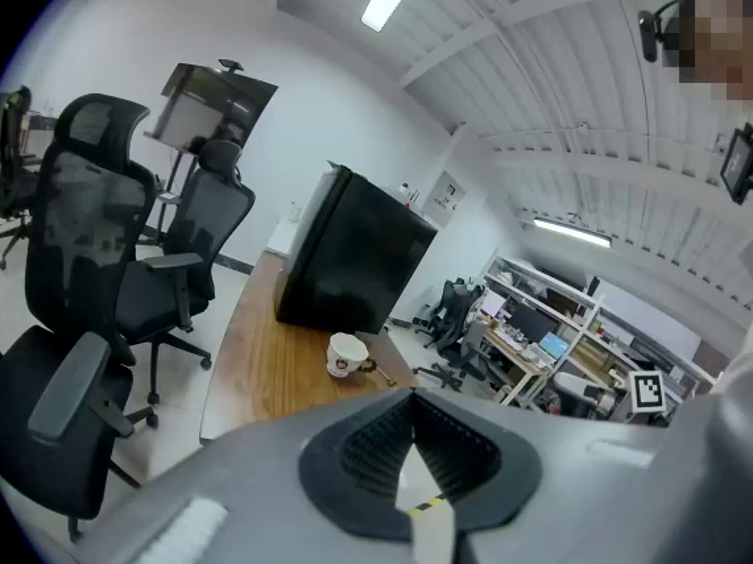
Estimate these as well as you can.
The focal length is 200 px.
Q1. Before I pick it up, is the cup seen at (342, 361) wider than 40 mm? Return a boolean.
A1. True

Q2. Estimate the camera's range to the cup seen at (342, 361). Roughly is fine. Answer in a sentence.
A2. I'd say 458 mm.

